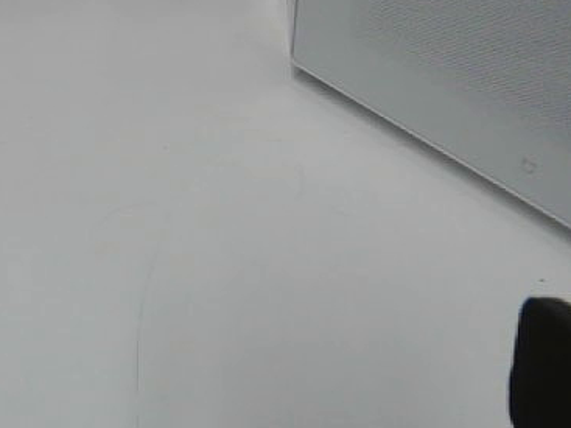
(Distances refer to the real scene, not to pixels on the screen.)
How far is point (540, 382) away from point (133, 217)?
1.192 ft

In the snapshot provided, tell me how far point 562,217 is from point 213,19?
0.951ft

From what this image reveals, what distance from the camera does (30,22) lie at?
571 millimetres

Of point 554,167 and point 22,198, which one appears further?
point 22,198

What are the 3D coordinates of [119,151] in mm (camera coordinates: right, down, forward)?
(-108, -40, 490)

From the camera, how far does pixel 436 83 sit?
438mm

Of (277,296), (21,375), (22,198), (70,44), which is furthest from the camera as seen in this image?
(70,44)

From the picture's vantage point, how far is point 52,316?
41.0 cm

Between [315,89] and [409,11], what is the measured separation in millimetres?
138

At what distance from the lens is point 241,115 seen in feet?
1.694

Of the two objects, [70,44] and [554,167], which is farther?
[70,44]

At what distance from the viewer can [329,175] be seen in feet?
1.597

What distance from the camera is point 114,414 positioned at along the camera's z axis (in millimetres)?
377

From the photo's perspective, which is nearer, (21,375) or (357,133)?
(21,375)

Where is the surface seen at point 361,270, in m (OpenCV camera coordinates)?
(0.043, 0.032, 0.442)

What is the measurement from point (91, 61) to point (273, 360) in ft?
0.890

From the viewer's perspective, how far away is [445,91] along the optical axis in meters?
0.438

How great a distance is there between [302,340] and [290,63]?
0.227 meters

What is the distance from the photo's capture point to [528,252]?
0.456 metres

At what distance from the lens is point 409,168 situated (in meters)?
0.493

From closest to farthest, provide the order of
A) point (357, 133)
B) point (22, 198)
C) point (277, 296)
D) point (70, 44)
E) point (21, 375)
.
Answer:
point (21, 375) → point (277, 296) → point (22, 198) → point (357, 133) → point (70, 44)

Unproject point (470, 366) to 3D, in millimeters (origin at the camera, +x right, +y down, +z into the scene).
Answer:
(94, 78, 408)

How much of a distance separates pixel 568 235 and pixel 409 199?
0.091m
